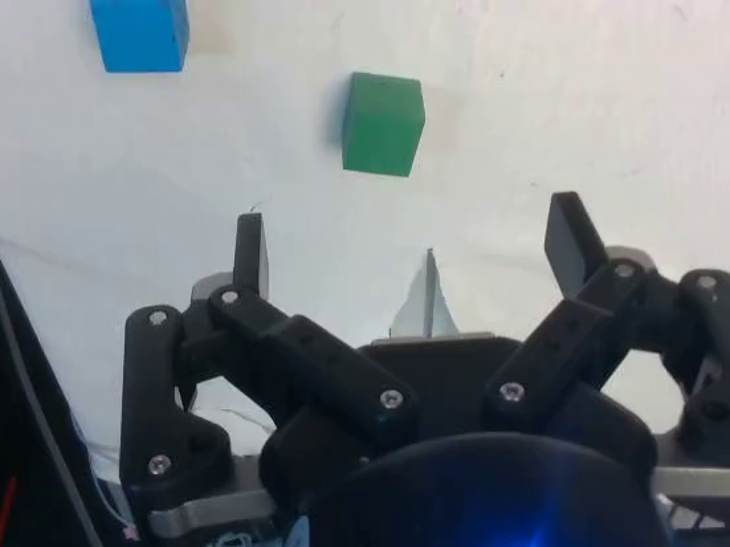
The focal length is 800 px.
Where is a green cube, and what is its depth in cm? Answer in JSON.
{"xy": [383, 118], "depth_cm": 54.2}
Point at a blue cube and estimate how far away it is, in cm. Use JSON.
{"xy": [142, 33], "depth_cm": 50.3}
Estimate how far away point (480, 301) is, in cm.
74.2
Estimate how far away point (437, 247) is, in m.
0.695
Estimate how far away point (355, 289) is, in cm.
73.4
